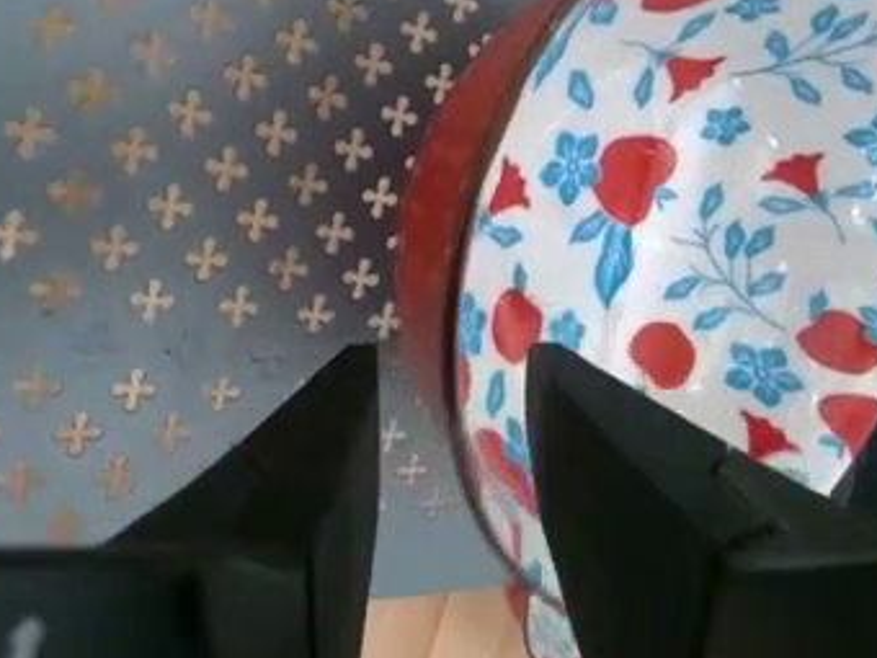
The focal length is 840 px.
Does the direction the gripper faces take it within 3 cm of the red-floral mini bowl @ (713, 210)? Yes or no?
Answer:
no
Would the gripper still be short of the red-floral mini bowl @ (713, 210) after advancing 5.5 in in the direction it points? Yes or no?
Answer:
no
